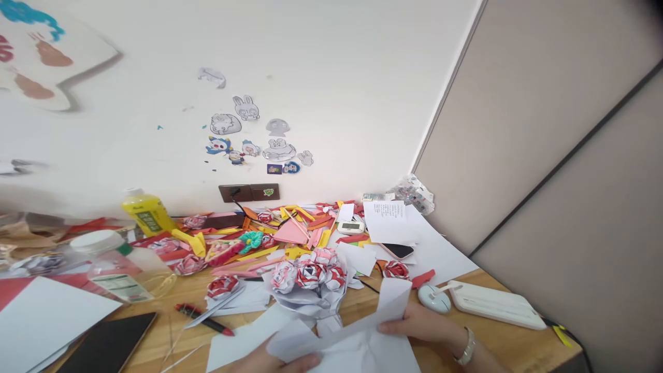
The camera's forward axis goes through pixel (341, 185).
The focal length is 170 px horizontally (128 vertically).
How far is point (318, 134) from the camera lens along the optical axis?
654 mm

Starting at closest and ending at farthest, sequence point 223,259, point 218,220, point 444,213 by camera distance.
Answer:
point 223,259 → point 218,220 → point 444,213

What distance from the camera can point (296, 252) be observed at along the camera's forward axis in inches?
16.66

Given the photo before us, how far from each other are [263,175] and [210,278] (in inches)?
14.04

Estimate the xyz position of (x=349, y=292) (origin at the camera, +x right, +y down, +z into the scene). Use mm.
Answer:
(18, 308, 359)

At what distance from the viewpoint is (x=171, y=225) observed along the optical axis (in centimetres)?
46.5

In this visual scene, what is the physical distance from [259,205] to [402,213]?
0.509 meters

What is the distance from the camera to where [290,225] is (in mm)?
533

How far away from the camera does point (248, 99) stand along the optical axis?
0.396 m

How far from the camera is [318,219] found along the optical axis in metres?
0.573

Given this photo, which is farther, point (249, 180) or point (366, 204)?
point (366, 204)

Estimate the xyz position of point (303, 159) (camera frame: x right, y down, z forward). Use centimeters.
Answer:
(-12.0, -11.1, 52.8)

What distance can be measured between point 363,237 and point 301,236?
7.32 inches

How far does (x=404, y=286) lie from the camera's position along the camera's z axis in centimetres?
24.5

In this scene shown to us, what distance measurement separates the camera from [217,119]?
405 mm

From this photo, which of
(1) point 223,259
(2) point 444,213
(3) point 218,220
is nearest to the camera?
(1) point 223,259

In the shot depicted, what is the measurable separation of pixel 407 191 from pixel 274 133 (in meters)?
0.550

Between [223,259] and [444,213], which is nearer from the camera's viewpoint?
[223,259]

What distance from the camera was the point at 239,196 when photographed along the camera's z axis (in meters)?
0.542

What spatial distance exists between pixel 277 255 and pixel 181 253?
0.229 metres

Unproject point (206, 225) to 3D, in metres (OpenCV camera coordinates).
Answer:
(-0.410, 0.160, 0.504)

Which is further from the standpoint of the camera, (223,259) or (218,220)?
(218,220)

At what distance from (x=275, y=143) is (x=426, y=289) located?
0.606m
